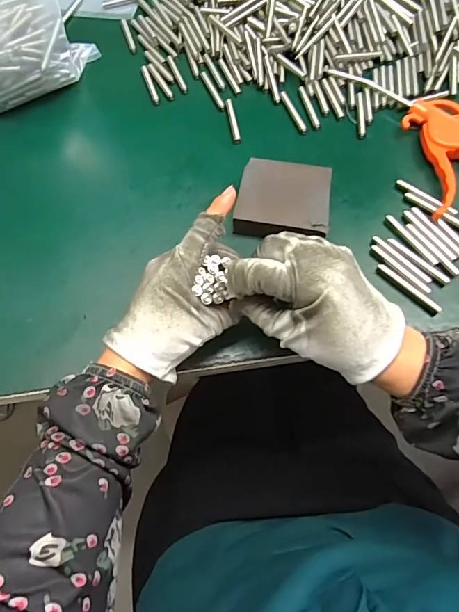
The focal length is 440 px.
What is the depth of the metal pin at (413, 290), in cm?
36.2
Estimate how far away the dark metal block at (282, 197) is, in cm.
39.7
